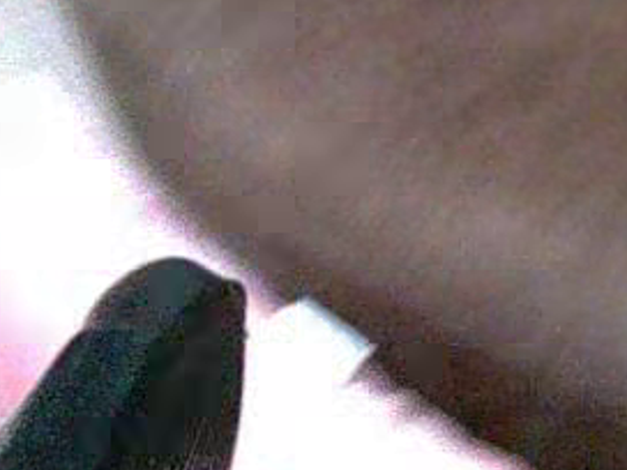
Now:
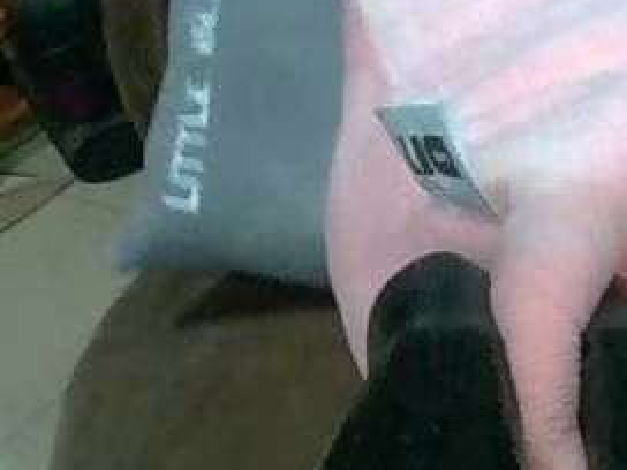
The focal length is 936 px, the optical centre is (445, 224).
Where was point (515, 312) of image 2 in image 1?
moved
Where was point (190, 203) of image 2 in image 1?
out of view
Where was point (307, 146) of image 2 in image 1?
out of view
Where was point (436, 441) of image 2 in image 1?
on the gripper
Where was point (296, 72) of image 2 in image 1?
out of view
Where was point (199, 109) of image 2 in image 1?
out of view
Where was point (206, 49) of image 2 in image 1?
out of view
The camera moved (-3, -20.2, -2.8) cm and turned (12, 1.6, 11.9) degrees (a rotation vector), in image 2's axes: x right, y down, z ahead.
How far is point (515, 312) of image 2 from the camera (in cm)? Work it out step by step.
Same point in image 1: it moved, so can't triangulate
Depth ≈ 7.8 cm
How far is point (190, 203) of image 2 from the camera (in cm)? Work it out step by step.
Same point in image 1: out of view, so can't triangulate
Depth ≈ 51.7 cm
